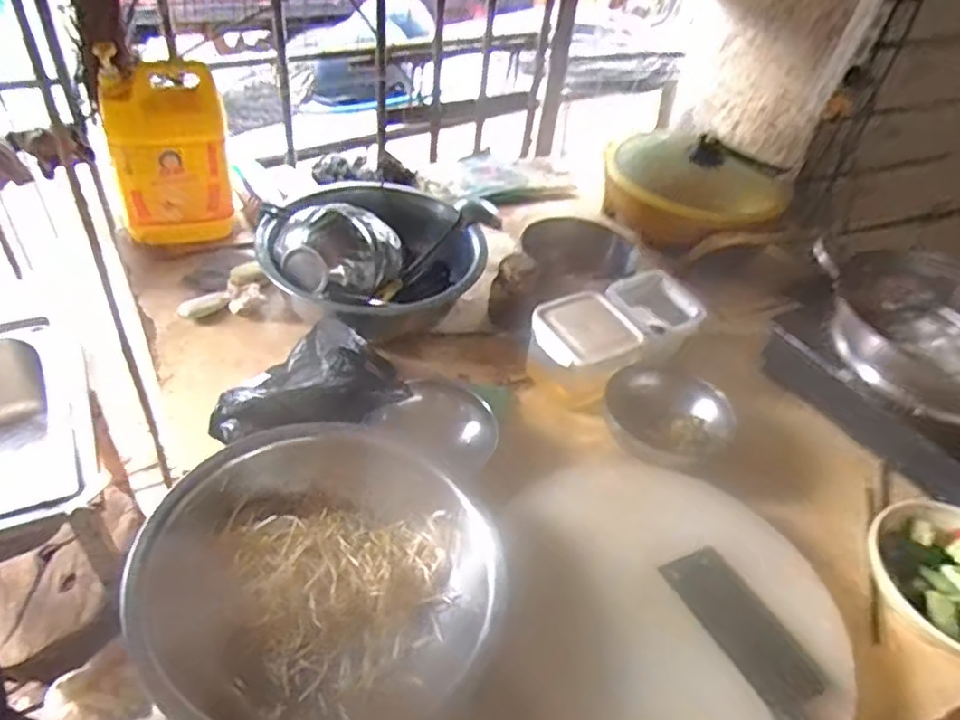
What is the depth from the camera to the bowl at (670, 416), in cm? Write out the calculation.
Edge pixels: (605, 416), (736, 416)
True span across the line of sight: about 18.3 cm
Span in pixels = 736 - 605 = 131 px
Focal length: about 670 px
Distance from the camera = focal length * true span / span in pixels = 670 * 18.3 / 131 = 93.6 cm
